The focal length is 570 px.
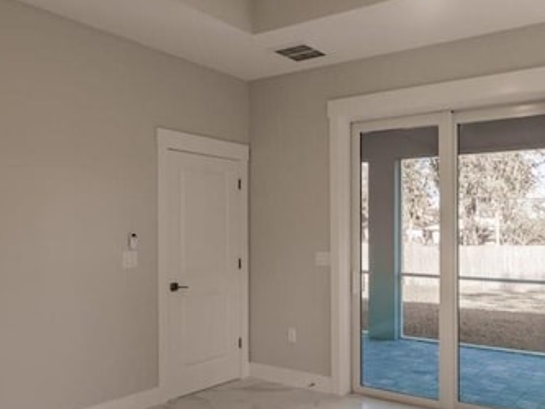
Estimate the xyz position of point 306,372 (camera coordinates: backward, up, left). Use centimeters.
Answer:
(-466, -141, -30)

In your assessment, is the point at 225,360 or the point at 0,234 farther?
the point at 225,360

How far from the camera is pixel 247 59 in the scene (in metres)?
4.54

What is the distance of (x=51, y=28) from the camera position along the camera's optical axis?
3.84 meters

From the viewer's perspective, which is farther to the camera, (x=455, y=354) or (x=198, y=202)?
(x=198, y=202)

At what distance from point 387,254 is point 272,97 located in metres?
1.71

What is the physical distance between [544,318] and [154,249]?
2.84m

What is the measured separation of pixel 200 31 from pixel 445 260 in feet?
7.63

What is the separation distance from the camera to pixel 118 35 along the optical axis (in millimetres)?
4175

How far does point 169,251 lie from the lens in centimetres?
451

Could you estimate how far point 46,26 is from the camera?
3815mm

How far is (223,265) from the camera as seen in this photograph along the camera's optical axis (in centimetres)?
490

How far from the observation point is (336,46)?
13.6ft

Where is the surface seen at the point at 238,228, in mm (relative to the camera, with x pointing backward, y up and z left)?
(-5036, -218, 280)

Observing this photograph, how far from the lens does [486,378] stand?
12.6ft

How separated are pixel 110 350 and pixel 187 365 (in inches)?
28.5

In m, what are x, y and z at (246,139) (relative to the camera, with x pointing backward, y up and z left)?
(-5.13, 0.56, 0.21)

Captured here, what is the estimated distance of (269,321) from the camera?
16.3 feet

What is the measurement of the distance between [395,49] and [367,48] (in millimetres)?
211

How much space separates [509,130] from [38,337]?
337 cm
